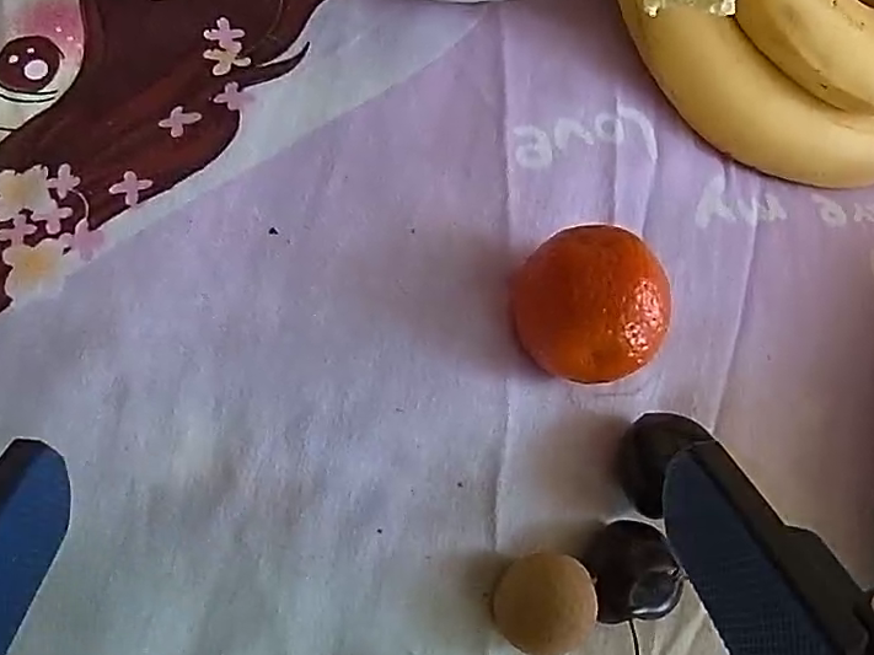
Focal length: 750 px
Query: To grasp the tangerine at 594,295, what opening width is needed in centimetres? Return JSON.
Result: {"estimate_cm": 3.9}
